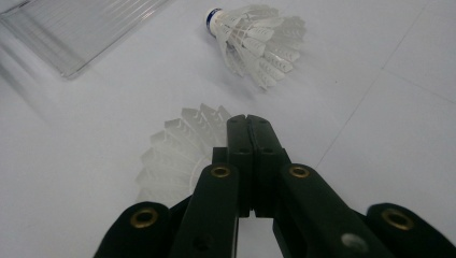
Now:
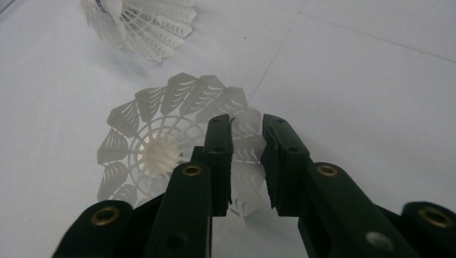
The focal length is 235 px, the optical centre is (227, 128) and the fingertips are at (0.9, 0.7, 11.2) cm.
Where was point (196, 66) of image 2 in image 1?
[294, 98]
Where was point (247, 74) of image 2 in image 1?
[337, 112]
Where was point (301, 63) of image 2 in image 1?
[382, 112]
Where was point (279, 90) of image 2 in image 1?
[362, 131]
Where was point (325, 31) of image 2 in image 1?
[404, 88]
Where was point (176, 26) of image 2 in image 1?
[280, 62]
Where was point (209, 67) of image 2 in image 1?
[305, 101]
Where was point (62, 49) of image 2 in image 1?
[183, 64]
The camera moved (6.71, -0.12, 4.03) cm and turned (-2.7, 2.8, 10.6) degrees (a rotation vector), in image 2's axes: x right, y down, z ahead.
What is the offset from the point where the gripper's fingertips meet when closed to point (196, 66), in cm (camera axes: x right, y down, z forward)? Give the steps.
Same point in image 1: (294, 98)
Lens distortion: small
With the camera's turn undone = (294, 98) rotated by (2.7, -2.8, -10.6) degrees = (275, 76)
Shift in x = 275 - 196 = 79 px
Pixels from centre = 275 - 227 = 48 px
Depth = (focal length * move right - pixels from centre * move ahead) / shift = (235 * 6.71 - 48 * 4.03) / 79 = (1576.85 - 193.44) / 79 = 1383.41 / 79 = 17.5 cm
Right of the camera = (x - centre x) * depth / focal length = (196 - 227) * 17.5 / 235 = -2.3 cm
Down from the camera = (y - centre y) * depth / focal length = (66 - 128) * 17.5 / 235 = -4.6 cm
From the fingertips = (right, down, depth) - fingertips = (-2.3, -4.6, 17.5) - (0.9, 0.7, 11.2) = (-3.2, -5.3, 6.3) cm
Between the fingers? no
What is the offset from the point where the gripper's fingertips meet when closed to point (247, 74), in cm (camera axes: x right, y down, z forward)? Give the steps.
Same point in image 1: (337, 112)
Lens distortion: small
With the camera's turn undone = (337, 112) rotated by (2.7, -2.8, -10.6) degrees = (318, 83)
Shift in x = 318 - 247 = 71 px
Pixels from centre = 318 - 227 = 91 px
Depth = (focal length * move right - pixels from centre * move ahead) / shift = (235 * 6.71 - 91 * 4.03) / 71 = (1576.85 - 366.73) / 71 = 1210.12 / 71 = 17.0 cm
Right of the camera = (x - centre x) * depth / focal length = (247 - 227) * 17.0 / 235 = 1.4 cm
Down from the camera = (y - centre y) * depth / focal length = (74 - 128) * 17.0 / 235 = -3.9 cm
From the fingertips = (right, down, depth) - fingertips = (1.4, -3.9, 17.0) - (0.9, 0.7, 11.2) = (0.5, -4.6, 5.8) cm
Between the fingers? no
